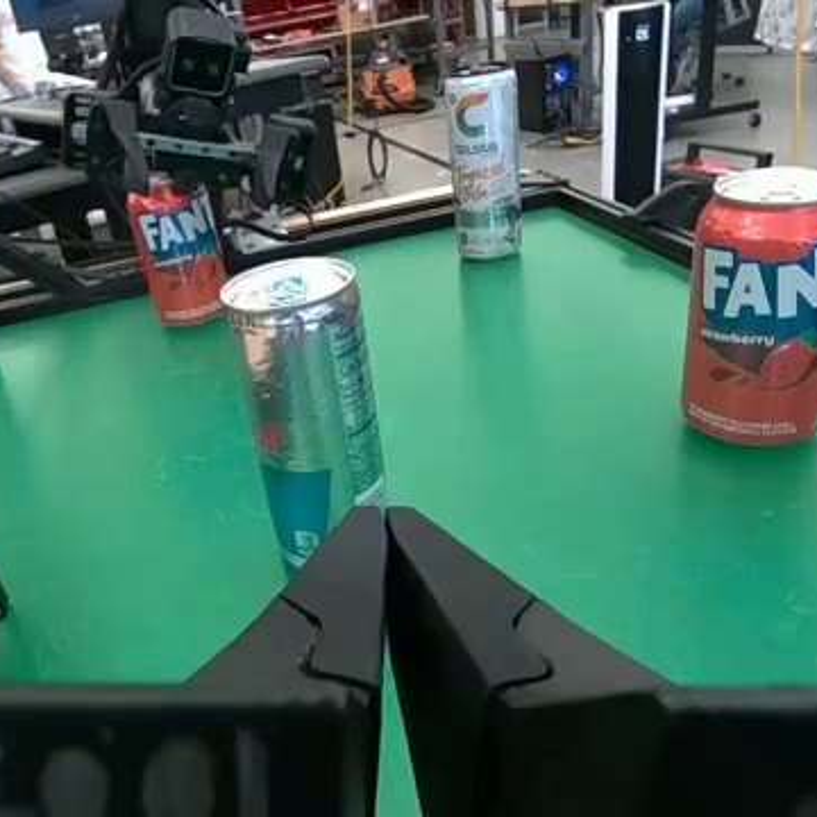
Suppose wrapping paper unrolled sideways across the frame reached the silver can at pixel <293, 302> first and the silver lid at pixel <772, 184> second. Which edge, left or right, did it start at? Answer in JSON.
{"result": "left"}

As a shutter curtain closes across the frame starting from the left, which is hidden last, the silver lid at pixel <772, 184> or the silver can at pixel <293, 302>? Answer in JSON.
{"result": "the silver lid"}

